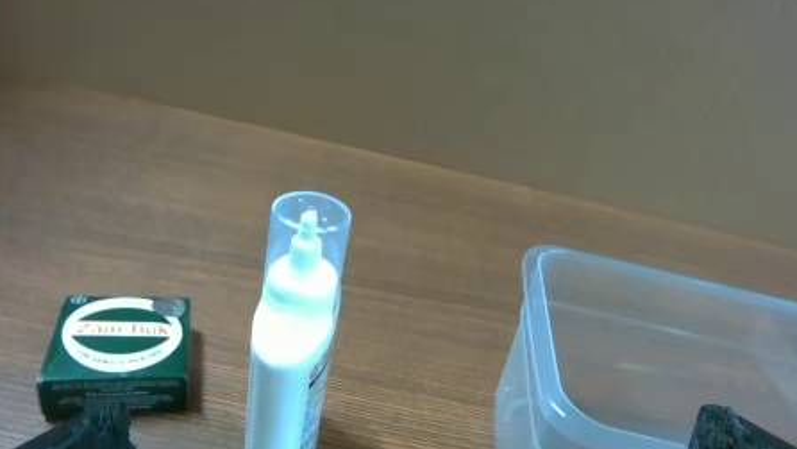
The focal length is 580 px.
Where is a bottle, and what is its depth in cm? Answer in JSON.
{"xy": [295, 315], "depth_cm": 21.2}
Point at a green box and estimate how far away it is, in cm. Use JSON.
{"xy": [117, 360], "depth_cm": 27.6}
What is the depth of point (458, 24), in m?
0.540
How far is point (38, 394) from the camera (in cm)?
26.2
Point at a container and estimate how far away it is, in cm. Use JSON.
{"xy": [645, 344], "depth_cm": 32.9}
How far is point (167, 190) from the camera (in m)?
0.465
